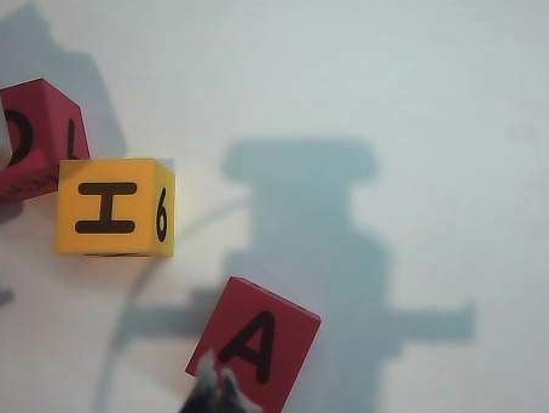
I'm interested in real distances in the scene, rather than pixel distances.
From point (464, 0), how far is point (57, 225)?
0.907 feet

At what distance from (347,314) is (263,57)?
0.544 feet

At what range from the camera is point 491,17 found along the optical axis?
33.9cm

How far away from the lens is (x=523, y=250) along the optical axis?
0.32 meters

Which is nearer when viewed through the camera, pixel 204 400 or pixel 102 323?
pixel 204 400

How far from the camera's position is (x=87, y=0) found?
0.36 meters

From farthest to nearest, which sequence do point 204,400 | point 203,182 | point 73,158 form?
1. point 203,182
2. point 73,158
3. point 204,400

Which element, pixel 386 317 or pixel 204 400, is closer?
pixel 204 400

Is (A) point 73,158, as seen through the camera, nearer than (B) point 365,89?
Yes

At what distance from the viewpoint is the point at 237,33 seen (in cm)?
34.8

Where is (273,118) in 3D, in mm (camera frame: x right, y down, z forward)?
(0, -55, 339)

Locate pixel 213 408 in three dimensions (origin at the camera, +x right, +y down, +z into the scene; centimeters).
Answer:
(-1.0, 3.1, 8.8)

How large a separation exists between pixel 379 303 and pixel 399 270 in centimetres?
2.2

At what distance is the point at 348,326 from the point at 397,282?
0.04 m

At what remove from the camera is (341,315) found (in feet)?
1.05

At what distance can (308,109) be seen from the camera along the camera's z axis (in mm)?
339

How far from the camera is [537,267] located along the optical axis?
31.8 centimetres

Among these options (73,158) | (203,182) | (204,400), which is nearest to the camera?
(204,400)

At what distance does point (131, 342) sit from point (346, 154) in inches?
6.65

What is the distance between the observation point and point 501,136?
12.96 inches

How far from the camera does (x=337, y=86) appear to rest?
33.9 centimetres

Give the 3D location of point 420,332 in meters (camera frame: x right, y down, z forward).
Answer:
(0.082, 0.071, 0.317)

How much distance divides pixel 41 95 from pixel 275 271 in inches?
6.44
